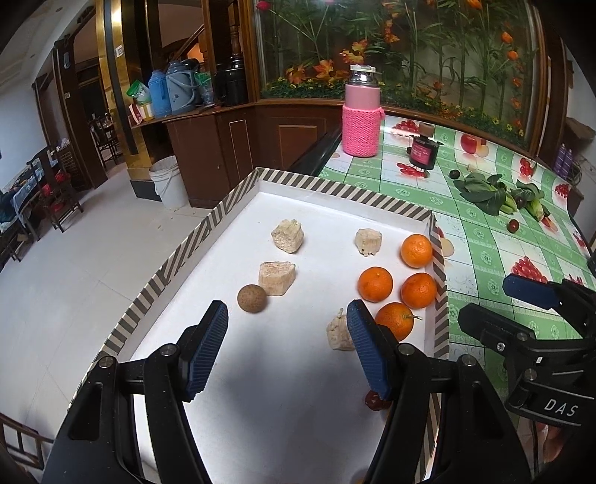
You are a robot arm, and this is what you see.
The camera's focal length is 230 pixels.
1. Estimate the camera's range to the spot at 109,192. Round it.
220 cm
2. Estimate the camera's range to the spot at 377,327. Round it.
9 cm
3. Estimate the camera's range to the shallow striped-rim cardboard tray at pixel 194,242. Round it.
19 cm
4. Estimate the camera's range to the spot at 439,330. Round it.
14 cm
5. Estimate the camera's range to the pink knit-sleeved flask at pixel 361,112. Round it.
35 cm
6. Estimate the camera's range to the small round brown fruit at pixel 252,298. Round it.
17 cm
